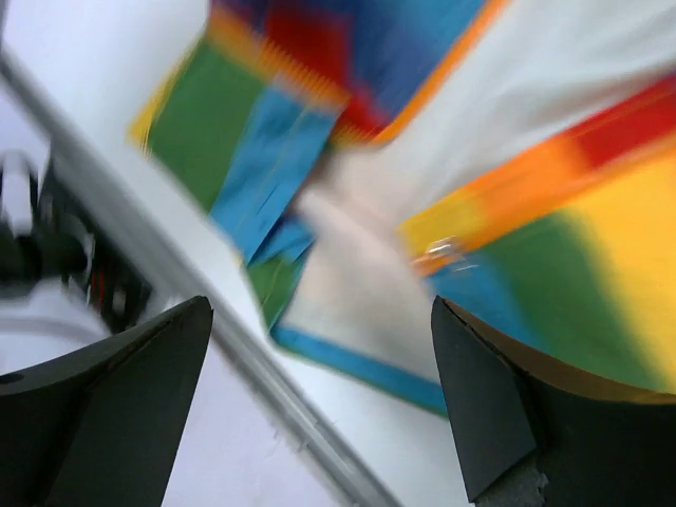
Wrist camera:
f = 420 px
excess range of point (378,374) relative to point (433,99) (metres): 0.05
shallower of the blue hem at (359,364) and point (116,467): point (116,467)
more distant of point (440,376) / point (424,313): point (424,313)
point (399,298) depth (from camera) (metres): 0.28
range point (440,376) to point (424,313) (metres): 0.14
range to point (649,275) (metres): 0.21
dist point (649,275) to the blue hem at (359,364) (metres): 0.19
